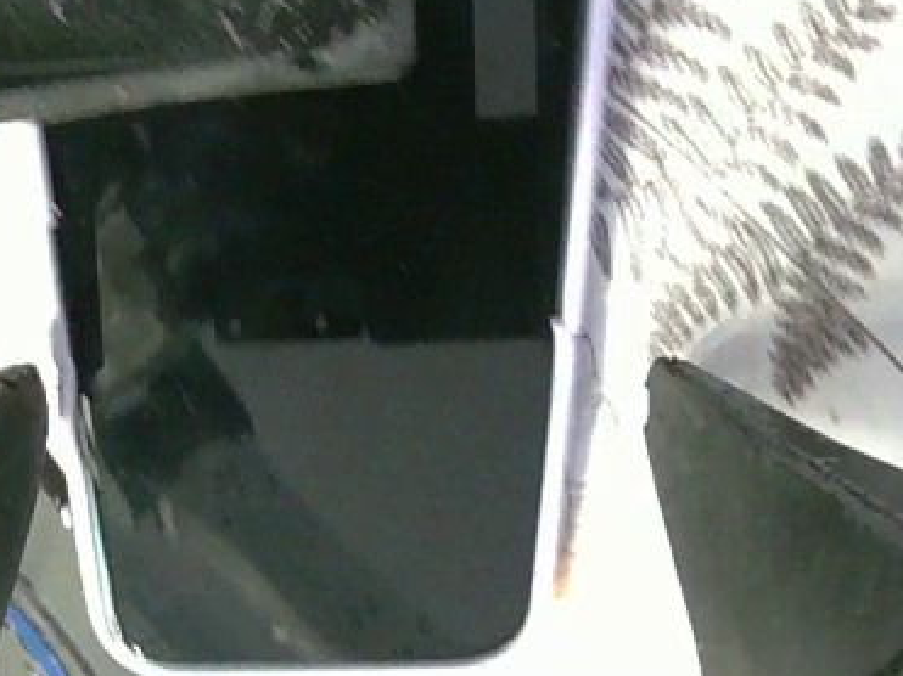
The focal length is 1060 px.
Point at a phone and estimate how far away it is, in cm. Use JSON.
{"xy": [320, 241], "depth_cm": 14.4}
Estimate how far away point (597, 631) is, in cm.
17.7
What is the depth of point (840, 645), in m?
0.090
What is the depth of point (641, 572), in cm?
16.7
